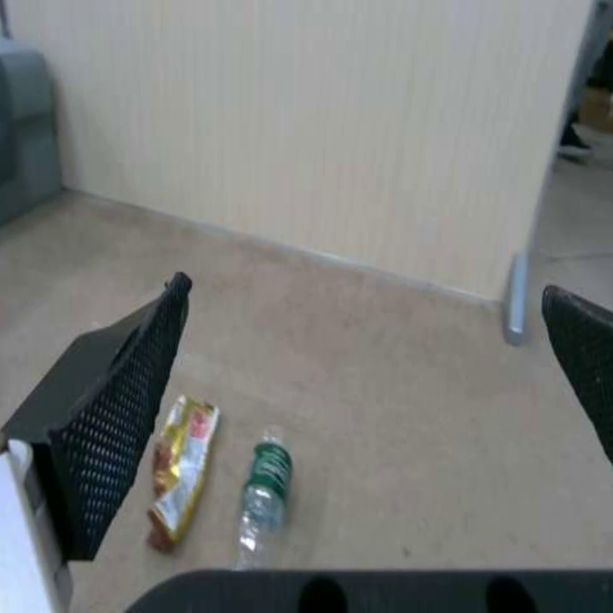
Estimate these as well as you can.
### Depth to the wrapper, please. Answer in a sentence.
I'd estimate 22.8 inches.

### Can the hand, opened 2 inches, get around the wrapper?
No.

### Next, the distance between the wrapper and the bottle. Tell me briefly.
Best guess: 5.5 inches.

